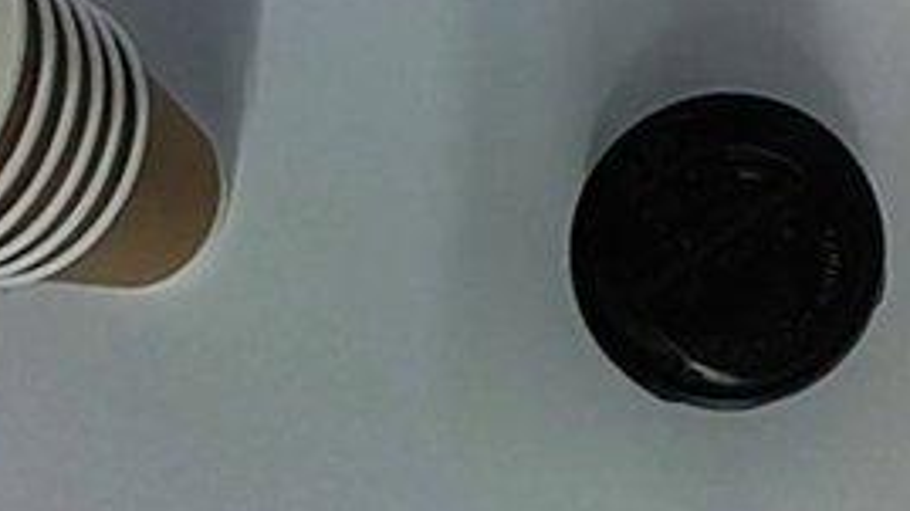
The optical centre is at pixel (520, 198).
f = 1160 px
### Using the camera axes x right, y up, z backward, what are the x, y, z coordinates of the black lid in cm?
(5.8, -0.6, -31.9)

